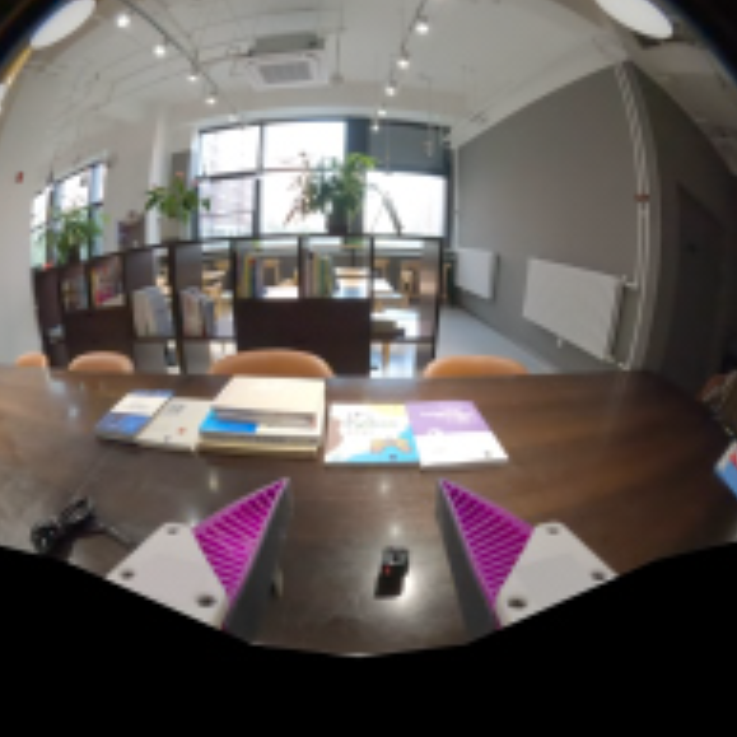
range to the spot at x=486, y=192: 4408 mm.
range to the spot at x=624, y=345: 2126 mm.
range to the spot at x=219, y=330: 1983 mm.
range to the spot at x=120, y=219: 4604 mm.
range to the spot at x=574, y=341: 2738 mm.
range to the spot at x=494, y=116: 3614 mm.
